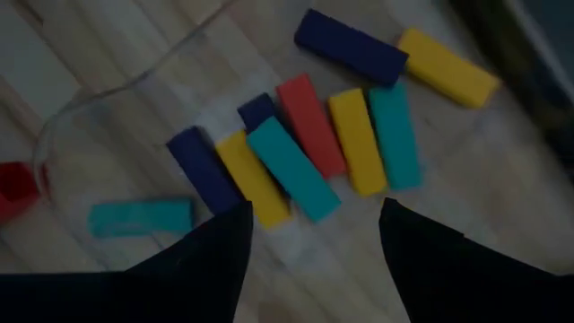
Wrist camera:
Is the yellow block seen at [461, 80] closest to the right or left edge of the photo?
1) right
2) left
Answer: 1) right
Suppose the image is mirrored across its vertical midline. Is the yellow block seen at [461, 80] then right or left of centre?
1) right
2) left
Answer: 2) left
